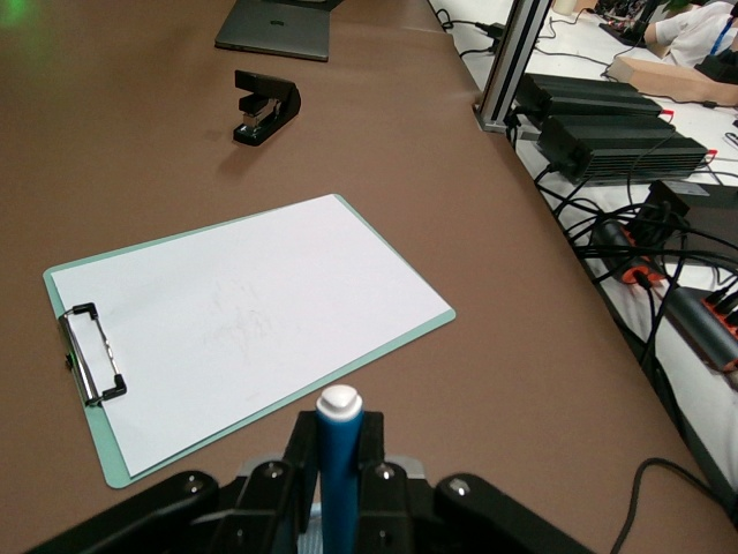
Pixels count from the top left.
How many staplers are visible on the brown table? There is one stapler on the brown table.
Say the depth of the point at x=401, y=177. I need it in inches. The depth is 23.6 inches.
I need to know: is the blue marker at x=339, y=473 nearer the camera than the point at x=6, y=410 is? Yes.
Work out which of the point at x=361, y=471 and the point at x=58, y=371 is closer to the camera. the point at x=361, y=471
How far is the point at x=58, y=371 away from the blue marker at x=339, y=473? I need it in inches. Somewhere around 11.4 inches.
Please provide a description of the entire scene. A brown tabletop holds a clipboard with white paper, a black stapler and part of a closed laptop, while a black gripper grasps a blue cylindrical item in the foreground. To the right, a white surface is crowded with black electronic boxes, power strips and tangled cables. A person in a white top is partly visible in the upper right corner.
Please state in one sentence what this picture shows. The picture shows a robotic gripper holding a blue object with a white tip near a clipboard with white paper on a brown table.
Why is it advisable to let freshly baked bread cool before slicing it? Cooling allows the crumb to set, so the bread slices cleanly without becoming gummy.
